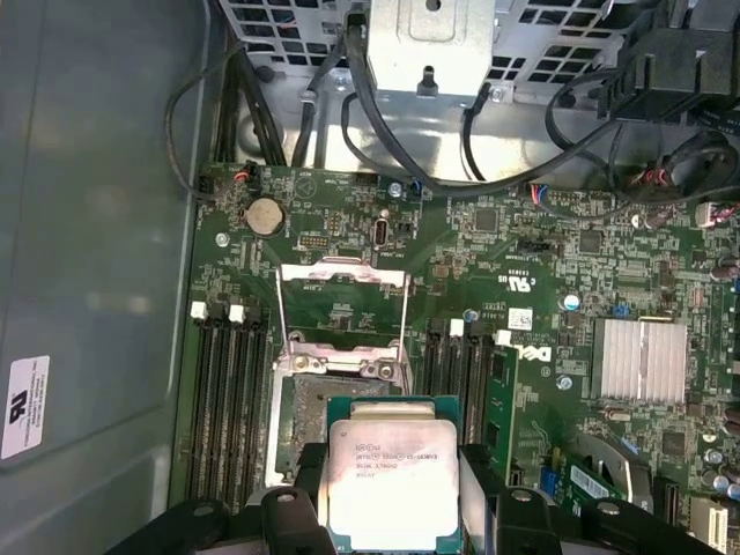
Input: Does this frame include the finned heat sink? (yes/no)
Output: yes
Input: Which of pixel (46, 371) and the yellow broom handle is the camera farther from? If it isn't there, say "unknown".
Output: unknown
